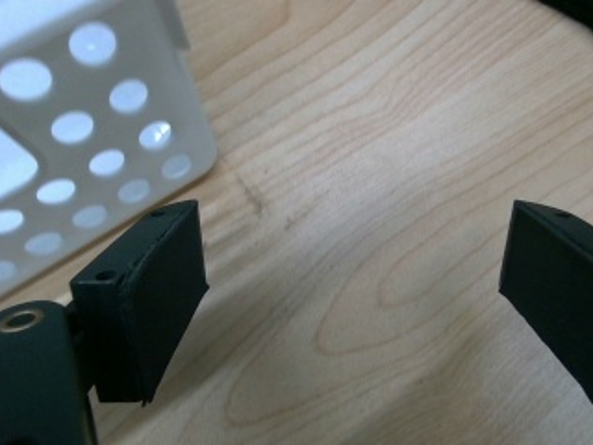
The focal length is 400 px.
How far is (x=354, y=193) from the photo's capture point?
13.2 centimetres

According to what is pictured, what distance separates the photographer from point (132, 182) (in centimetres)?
12.1

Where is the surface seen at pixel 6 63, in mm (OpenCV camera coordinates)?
(-53, -29, 77)

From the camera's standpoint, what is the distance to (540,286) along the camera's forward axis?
0.270 feet

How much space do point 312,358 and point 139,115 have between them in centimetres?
7.8

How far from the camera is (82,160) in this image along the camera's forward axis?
0.105m

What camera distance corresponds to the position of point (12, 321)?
0.225 feet

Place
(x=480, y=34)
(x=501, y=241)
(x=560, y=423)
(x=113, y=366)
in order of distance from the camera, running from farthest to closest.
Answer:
(x=480, y=34) → (x=501, y=241) → (x=560, y=423) → (x=113, y=366)

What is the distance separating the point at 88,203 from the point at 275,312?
6.2 cm

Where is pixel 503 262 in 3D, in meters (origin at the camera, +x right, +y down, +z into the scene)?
(0.058, 0.011, 0.109)

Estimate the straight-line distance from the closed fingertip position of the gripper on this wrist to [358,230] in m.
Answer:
0.015

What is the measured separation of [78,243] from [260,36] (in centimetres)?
10.9

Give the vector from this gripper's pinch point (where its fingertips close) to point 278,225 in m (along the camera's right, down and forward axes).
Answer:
(-0.022, -0.007, 0.018)

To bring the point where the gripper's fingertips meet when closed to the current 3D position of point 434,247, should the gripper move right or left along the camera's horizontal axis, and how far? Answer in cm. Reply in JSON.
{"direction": "right", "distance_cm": 2.6}

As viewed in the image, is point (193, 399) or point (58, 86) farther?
point (193, 399)

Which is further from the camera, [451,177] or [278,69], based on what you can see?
[278,69]

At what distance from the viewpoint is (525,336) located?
106mm

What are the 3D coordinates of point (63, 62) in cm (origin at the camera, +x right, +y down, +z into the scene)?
(-4.6, -3.2, 8.3)

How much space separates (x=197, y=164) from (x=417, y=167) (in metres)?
0.073

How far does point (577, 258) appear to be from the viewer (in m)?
0.072

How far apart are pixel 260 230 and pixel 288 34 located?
0.299ft

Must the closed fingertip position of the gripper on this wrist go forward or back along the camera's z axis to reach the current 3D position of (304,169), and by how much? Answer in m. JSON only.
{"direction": "forward", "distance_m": 0.026}

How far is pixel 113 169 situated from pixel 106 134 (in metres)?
0.013

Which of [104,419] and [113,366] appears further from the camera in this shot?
[104,419]

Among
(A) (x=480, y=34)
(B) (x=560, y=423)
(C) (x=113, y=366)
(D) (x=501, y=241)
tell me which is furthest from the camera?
(A) (x=480, y=34)

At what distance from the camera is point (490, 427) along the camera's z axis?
0.322ft

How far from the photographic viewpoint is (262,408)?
108 millimetres
